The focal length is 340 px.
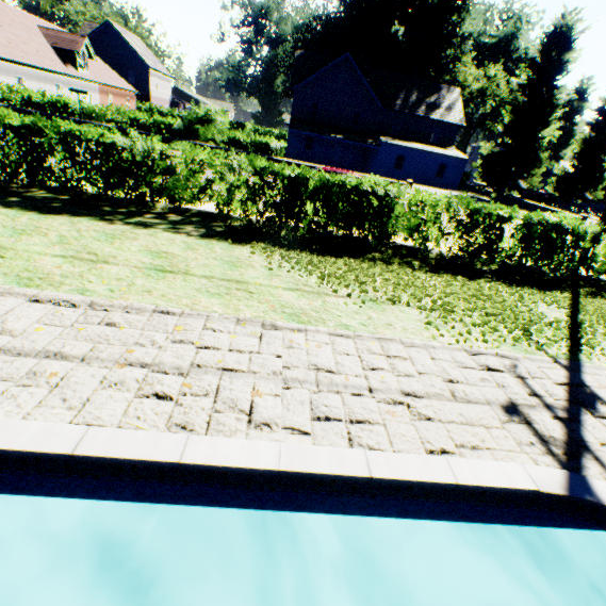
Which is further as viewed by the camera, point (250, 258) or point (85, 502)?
point (250, 258)

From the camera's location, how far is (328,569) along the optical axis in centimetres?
376

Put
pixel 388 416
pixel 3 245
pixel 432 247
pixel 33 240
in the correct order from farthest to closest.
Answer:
pixel 432 247 > pixel 33 240 > pixel 3 245 > pixel 388 416

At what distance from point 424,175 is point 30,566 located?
43098 millimetres

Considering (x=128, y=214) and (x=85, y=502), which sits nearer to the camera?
(x=85, y=502)

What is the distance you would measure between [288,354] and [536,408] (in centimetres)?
336

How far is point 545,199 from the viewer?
147 ft

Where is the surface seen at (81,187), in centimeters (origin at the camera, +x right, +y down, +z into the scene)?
(-579, -299, 908)

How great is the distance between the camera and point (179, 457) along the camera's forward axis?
285 cm

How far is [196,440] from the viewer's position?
303cm

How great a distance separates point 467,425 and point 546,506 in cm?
101

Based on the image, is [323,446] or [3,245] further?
[3,245]

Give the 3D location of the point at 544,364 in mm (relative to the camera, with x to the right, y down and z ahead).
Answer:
(3998, 1028, 5559)

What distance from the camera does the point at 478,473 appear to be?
3.24m

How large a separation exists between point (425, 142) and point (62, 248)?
4441 cm

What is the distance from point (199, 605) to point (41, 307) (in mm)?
4233

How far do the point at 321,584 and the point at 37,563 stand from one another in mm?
3040

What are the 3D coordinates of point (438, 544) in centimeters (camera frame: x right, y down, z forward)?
(148, 265, 363)

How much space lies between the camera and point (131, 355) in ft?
13.1

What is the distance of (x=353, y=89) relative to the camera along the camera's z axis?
39.6 meters

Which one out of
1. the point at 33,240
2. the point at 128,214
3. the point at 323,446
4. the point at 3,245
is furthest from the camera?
the point at 128,214

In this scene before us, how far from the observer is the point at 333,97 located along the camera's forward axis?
39.9 metres

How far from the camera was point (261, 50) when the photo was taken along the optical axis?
81.2 metres
